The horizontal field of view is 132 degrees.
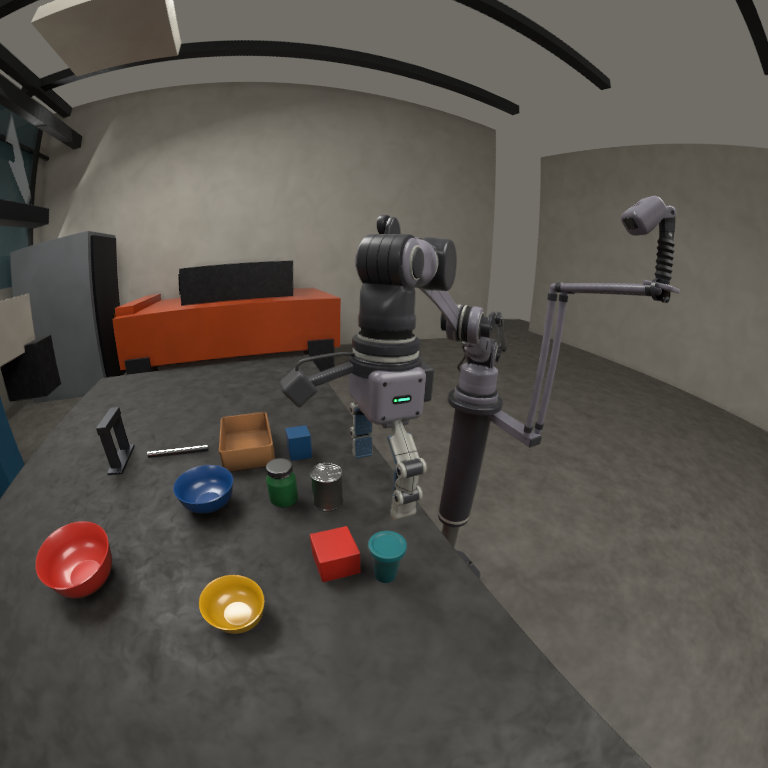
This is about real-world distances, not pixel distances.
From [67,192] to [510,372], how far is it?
666.5 centimetres

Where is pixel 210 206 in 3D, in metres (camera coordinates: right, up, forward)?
(-2.299, 2.352, 3.564)

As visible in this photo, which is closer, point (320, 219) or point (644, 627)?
point (644, 627)

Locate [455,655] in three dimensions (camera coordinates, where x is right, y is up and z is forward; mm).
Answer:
(89, -340, 313)

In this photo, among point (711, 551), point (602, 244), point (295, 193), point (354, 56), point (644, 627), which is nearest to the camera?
point (644, 627)

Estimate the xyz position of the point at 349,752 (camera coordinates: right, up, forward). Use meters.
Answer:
(-0.036, -0.382, 0.190)

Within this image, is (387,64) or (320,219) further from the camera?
(320,219)

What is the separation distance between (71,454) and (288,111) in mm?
4915

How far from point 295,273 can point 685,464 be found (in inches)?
199.76

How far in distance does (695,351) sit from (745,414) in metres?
1.299

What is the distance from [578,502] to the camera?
1753 millimetres

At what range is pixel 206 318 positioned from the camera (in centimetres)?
288.1

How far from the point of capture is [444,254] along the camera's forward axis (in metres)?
0.329

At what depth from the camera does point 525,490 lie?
6.237 ft

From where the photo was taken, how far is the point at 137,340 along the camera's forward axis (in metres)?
2.640

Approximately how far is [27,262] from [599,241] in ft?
28.123

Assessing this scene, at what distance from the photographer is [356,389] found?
32.4cm

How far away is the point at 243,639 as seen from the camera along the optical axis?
31.3 cm

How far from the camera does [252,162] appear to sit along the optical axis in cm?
355.3

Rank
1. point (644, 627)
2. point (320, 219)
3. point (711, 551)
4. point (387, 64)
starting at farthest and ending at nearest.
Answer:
point (320, 219)
point (387, 64)
point (711, 551)
point (644, 627)

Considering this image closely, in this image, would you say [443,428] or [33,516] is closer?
[33,516]

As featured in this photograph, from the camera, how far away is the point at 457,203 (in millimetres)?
4925

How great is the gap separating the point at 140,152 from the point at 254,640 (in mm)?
5244
